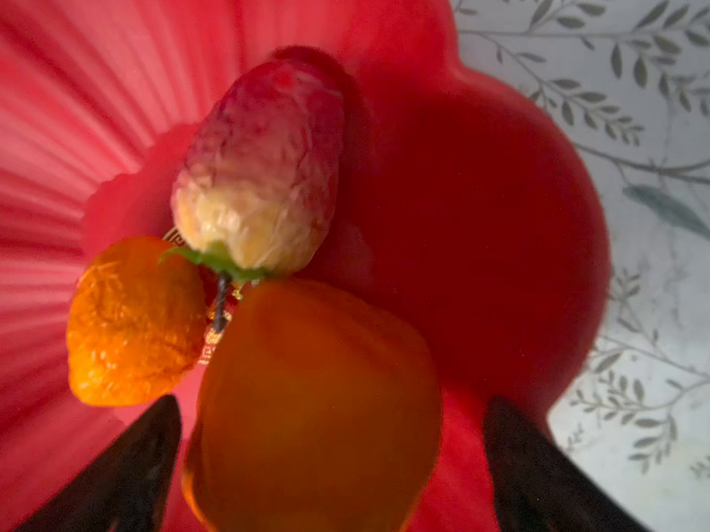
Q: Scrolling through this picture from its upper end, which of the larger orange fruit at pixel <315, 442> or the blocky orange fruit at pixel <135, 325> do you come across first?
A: the blocky orange fruit
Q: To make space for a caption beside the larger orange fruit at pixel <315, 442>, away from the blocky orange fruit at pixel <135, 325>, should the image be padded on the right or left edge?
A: right
